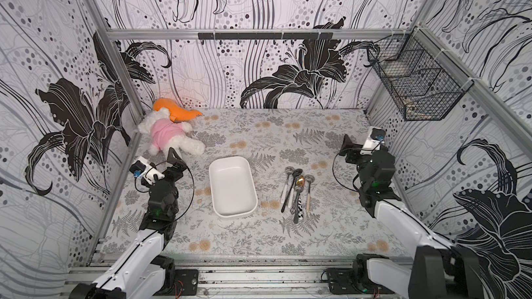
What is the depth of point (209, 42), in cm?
99.3
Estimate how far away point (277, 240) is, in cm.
83.7
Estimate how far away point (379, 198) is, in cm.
62.1
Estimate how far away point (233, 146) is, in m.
1.10
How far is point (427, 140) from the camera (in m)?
0.89
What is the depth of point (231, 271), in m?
0.79
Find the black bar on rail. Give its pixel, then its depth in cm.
(211, 35), 92.7 cm
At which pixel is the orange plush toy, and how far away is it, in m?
(177, 112), 1.174 m
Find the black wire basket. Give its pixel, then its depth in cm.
(420, 78), 90.0 cm
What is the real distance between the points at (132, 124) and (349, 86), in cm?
109.5
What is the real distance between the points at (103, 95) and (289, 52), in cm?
78.2
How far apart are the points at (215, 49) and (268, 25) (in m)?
0.24
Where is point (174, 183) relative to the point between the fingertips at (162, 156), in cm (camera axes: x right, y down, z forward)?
5.6, 7.8, -5.7
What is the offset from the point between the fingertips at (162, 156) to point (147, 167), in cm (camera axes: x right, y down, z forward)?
-0.4, 1.8, -12.1
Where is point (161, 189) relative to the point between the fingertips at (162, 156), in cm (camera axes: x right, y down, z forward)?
6.1, 6.8, -18.8
